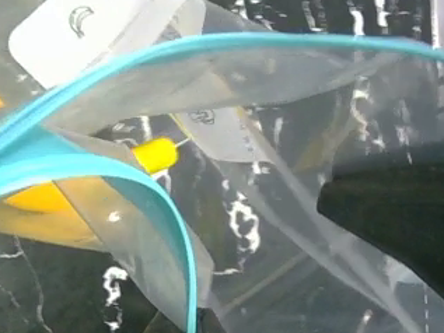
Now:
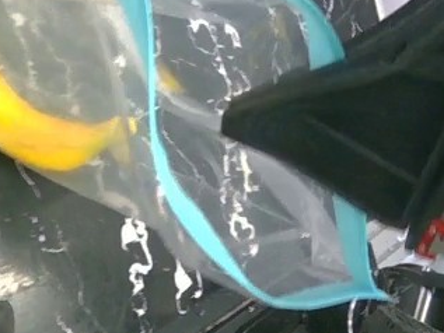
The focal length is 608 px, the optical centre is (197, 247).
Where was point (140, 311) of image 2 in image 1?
[114, 324]
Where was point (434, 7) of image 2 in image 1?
moved
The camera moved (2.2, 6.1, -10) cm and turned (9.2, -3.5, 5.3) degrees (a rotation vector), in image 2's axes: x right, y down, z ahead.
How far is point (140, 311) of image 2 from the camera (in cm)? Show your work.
Same point in image 1: (114, 324)
Lens distortion: small
Corrected for the turn = (114, 324) rotated by (-9.2, 3.5, -5.3) degrees = (162, 431)
Parallax in y = 431 - 311 = 120 px
Pixels from centre = 431 - 247 = 184 px
Depth = (focal length * move down - pixels from centre * move ahead) / parallax = (608 * 6.1 - 184 * (-10)) / 120 = (3708.8 - (-1840)) / 120 = 5548.8 / 120 = 46.2 cm
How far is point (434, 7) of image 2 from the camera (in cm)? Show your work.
Same point in image 1: it moved, so can't triangulate
Depth by eye ≈ 17.4 cm
